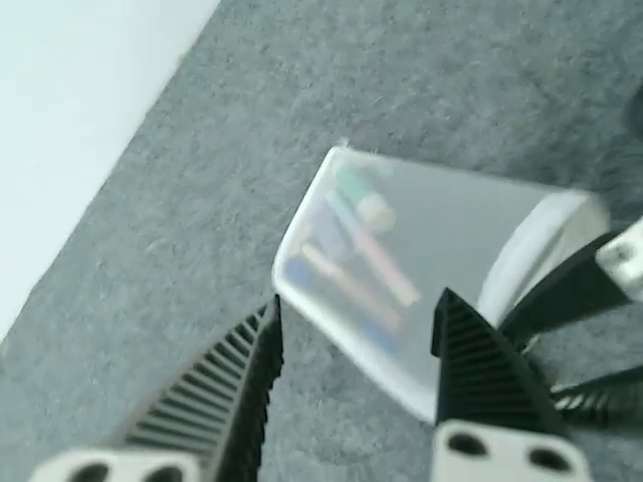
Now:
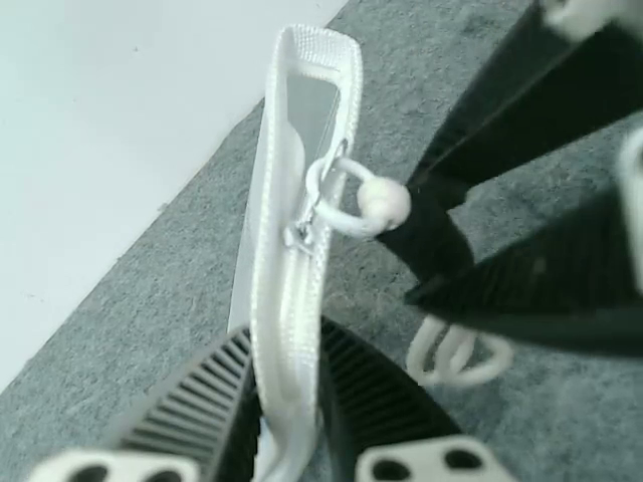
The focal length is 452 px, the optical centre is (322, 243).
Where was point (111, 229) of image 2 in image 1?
[143, 89]
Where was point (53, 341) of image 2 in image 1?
[108, 191]
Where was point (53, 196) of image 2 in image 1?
[94, 57]
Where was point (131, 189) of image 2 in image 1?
[159, 49]
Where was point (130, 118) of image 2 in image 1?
out of view
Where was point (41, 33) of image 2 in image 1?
out of view
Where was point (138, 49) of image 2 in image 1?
out of view
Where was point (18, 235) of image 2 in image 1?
[67, 96]
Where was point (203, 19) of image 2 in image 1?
out of view
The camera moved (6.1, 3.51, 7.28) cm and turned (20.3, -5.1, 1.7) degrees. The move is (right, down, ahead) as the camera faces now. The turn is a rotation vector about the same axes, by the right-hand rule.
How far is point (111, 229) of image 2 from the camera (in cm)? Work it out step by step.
In image 1: (143, 89)
Lens distortion: small
Corrected for the turn = (143, 89) rotated by (-20.3, 5.1, -1.7) degrees = (194, 261)
Parallax in x = 194 - 111 = 83 px
Pixels from centre = 194 - 322 = -128 px
Depth = (focal length * move right - pixels from centre * move ahead) / parallax = (452 * 6.1 - (-128) * 7.28) / 83 = (2757.2 - (-931.84)) / 83 = 3689.04 / 83 = 44.4 cm
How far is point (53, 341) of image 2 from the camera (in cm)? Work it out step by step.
In image 1: (108, 191)
Lens distortion: small
Corrected for the turn = (108, 191) rotated by (-20.3, 5.1, -1.7) degrees = (152, 358)
Parallax in x = 152 - 53 = 99 px
Pixels from centre = 152 - 322 = -170 px
Depth = (focal length * move right - pixels from centre * move ahead) / parallax = (452 * 6.1 - (-170) * 7.28) / 99 = (2757.2 - (-1237.6)) / 99 = 3994.8 / 99 = 40.4 cm
